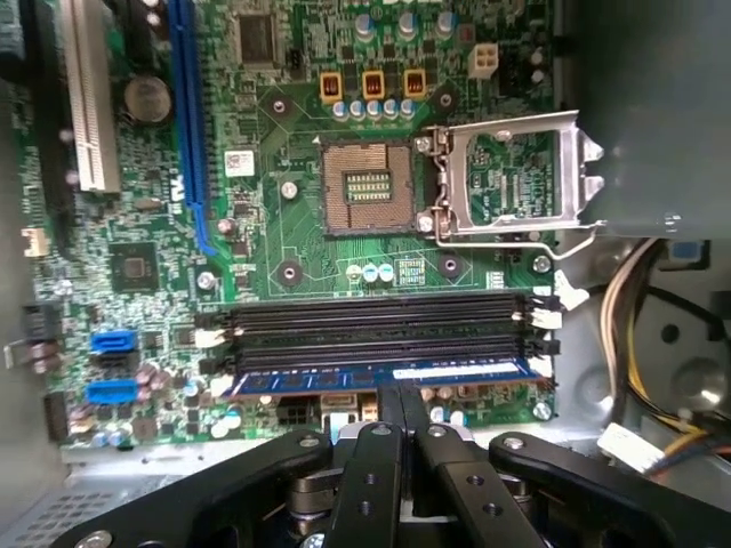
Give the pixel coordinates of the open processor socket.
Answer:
[369,187]

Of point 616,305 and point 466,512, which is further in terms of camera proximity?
point 616,305

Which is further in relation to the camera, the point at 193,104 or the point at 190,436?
the point at 190,436

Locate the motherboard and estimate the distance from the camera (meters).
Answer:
(286, 246), 0.209 meters

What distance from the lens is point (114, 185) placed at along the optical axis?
0.199m

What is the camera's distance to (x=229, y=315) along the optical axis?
20.3 cm

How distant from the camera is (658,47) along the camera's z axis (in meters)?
0.147

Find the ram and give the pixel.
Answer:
(383, 375)

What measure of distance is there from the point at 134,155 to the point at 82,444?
142 mm

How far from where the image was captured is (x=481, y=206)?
209mm

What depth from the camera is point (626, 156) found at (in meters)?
0.166

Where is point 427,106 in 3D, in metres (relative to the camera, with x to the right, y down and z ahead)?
(0.028, -0.078, 0.203)

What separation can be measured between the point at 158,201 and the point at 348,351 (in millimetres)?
111

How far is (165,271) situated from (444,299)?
0.429ft

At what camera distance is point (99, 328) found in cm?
21.1

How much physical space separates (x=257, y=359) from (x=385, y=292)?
6.7cm

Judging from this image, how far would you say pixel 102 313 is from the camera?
21.1 cm

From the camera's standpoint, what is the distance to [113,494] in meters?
0.213

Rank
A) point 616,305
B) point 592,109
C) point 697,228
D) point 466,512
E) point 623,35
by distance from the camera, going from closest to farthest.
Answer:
1. point 466,512
2. point 697,228
3. point 623,35
4. point 592,109
5. point 616,305

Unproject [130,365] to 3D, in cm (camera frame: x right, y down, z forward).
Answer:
(-11.1, 4.1, 21.1)
